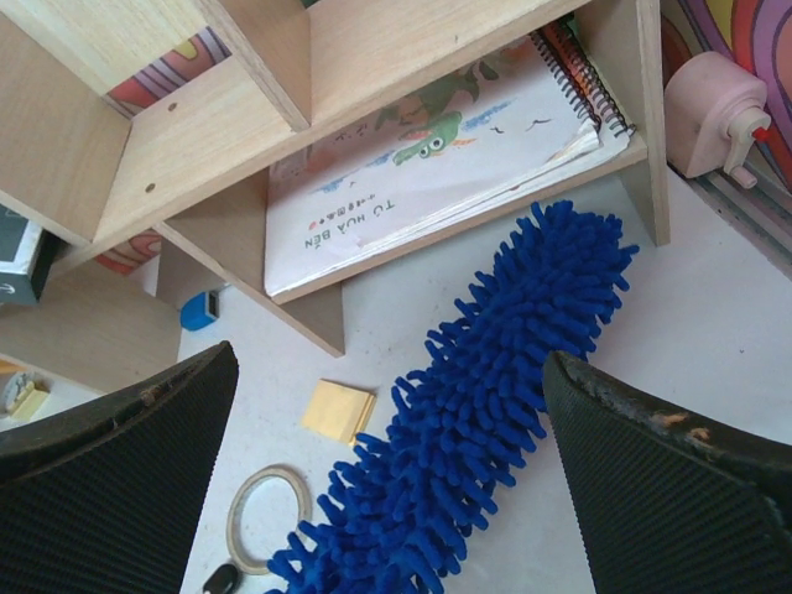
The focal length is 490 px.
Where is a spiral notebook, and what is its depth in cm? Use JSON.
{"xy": [521, 120], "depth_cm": 36.3}
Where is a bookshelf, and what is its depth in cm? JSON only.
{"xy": [180, 170], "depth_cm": 33.5}
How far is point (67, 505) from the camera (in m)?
0.073
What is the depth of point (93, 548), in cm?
8.0
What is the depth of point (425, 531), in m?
0.264
